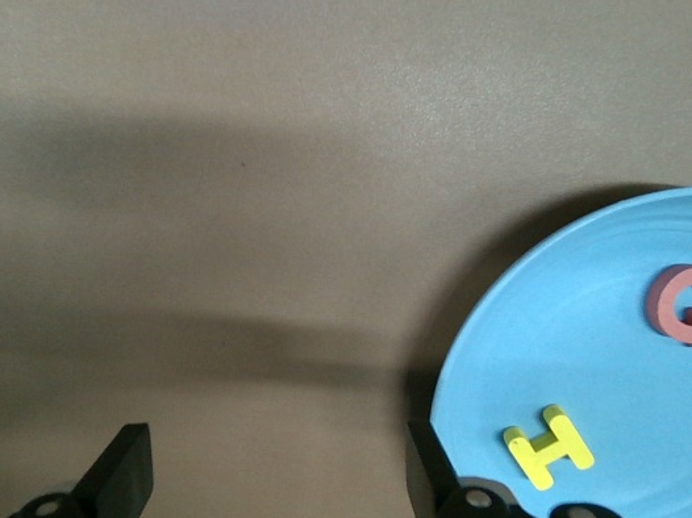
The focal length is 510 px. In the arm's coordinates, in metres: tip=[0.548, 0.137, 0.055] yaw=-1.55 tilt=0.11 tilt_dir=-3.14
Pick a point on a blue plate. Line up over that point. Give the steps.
Blue plate: at (559, 333)
Spot straight below the gripper: (286, 356)
Gap right in the image: about 0.117 m
Gap up in the image: about 0.010 m
Image right, in the arm's axes = (cos(yaw), sin(yaw)) = (cos(-1.55), sin(-1.55)) = (0.021, -1.000)
Image up, in the arm's axes = (-sin(yaw), cos(yaw)) = (1.000, 0.021)
Move = gap right * image right + gap up * image up = 0.117 * (0.021, -1.000) + 0.010 * (1.000, 0.021) = (0.012, -0.117) m
Target = tip + move = (0.548, 0.137) + (0.012, -0.117) = (0.560, 0.020) m
Length of the move = sqrt(0.012^2 + (-0.117)^2) = 0.118 m
Lined up already (within 0.02 m)? 0.118 >= 0.02, so no
